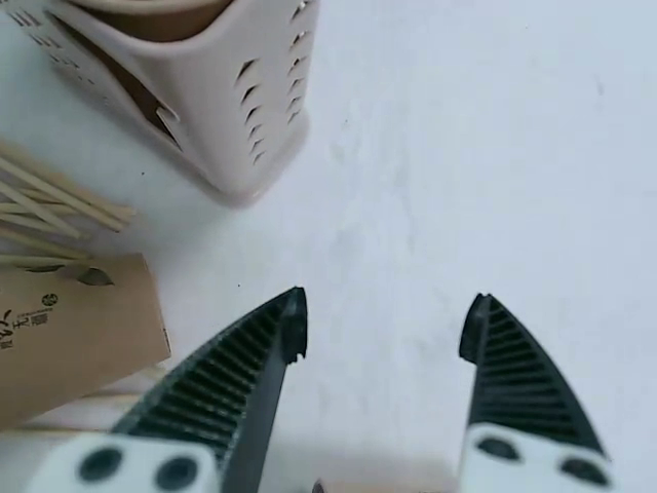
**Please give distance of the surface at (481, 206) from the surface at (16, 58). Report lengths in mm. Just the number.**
285

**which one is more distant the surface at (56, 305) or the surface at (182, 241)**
surface at (182, 241)

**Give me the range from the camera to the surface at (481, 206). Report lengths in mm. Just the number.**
280

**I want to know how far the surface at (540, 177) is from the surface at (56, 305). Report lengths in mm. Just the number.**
269

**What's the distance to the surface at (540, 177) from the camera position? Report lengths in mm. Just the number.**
287

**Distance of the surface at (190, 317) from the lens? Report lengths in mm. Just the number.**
251

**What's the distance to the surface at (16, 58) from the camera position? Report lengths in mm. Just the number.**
264

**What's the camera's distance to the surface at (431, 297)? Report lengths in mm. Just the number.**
268

